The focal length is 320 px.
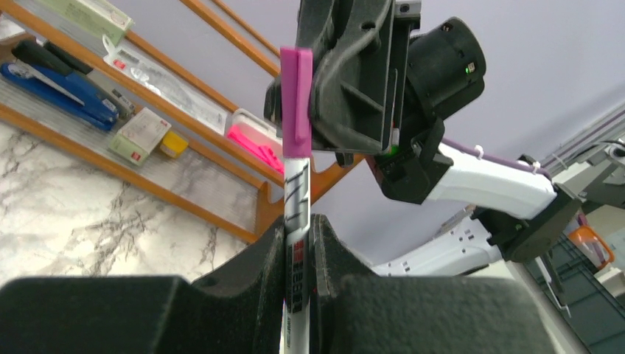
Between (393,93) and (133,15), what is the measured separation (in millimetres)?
606

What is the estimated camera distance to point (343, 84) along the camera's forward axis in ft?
0.483

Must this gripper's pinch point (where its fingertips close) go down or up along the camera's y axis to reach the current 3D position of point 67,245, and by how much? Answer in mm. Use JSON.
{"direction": "down", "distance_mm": 58}

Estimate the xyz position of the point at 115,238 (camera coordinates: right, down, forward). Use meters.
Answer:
(-0.269, 0.077, 0.426)

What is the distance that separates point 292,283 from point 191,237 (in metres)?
0.447

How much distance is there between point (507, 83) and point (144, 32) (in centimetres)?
72.1

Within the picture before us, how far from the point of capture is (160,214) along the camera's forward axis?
50.5 cm

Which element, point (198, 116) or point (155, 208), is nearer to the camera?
point (198, 116)

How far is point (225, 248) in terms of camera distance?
21.88 inches

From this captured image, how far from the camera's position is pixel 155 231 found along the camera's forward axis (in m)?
0.478

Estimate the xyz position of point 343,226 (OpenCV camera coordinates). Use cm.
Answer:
(7.6, 12.0, 85.7)

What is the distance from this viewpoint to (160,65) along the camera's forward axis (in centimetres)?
49.0

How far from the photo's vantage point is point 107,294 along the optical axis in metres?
0.033

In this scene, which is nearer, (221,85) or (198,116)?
(198,116)

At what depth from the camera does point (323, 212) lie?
82.9 centimetres

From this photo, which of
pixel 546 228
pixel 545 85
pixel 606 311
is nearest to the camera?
pixel 546 228

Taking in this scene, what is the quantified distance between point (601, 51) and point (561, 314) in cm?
195.1

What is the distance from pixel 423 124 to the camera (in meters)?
0.299

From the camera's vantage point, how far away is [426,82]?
0.266m

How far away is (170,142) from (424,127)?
1.515 ft

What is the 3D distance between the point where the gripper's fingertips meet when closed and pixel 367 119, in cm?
7.1

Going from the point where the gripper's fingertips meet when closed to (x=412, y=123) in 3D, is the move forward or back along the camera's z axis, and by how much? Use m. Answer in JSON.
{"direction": "forward", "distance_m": 0.150}

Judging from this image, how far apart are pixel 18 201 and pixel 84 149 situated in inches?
4.44

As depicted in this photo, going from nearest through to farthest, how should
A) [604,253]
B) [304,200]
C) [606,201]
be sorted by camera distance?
[304,200], [606,201], [604,253]

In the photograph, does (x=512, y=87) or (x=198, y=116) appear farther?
(x=512, y=87)

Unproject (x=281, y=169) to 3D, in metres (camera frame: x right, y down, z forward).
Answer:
(-0.057, -0.020, 0.546)

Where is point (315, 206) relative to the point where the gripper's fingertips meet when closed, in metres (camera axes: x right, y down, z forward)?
(0.006, 0.046, 0.671)
